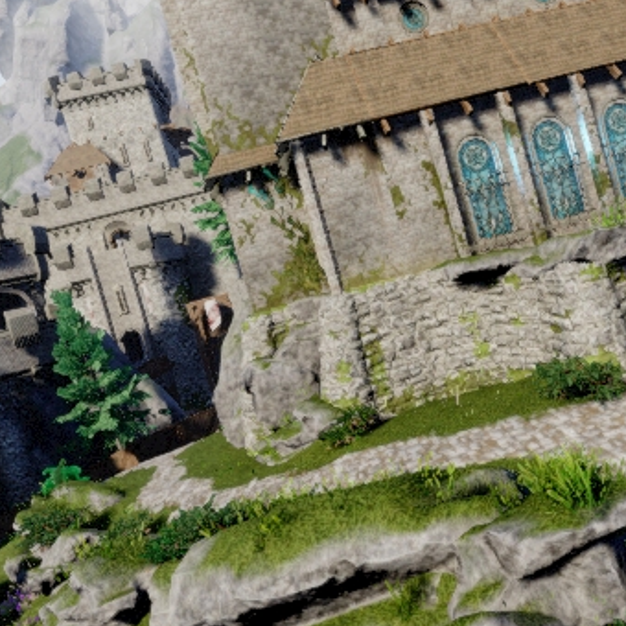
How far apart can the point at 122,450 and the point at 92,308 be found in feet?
82.6

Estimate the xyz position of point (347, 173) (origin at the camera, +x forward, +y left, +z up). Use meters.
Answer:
(21.07, -1.33, 5.09)

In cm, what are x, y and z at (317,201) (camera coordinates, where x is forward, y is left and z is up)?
(2099, -27, 404)

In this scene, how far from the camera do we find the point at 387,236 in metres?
21.2

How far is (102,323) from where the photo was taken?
56093 mm

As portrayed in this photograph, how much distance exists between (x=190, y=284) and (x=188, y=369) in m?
8.58

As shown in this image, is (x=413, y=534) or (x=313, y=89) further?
(x=313, y=89)

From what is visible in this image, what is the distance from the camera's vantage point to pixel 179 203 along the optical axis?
59.6m

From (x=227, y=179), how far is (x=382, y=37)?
341 inches

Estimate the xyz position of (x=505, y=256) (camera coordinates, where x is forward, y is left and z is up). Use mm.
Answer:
(18829, -6458, 1906)

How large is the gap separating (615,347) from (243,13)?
750 inches

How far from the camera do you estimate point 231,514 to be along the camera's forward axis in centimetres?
1496

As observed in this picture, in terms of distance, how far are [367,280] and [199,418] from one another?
1953 cm

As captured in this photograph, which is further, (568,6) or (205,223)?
(205,223)

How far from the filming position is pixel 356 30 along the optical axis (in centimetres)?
2374

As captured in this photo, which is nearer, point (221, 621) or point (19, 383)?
point (221, 621)

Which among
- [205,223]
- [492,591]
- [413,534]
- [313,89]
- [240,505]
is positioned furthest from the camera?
[205,223]

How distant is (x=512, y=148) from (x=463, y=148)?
183 cm

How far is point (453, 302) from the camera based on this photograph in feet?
66.4

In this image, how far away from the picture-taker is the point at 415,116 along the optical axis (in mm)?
20979

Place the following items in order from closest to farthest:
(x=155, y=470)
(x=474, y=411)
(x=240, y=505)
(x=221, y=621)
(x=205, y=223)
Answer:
(x=221, y=621), (x=240, y=505), (x=474, y=411), (x=155, y=470), (x=205, y=223)

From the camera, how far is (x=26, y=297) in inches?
1649

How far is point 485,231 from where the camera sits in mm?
21288
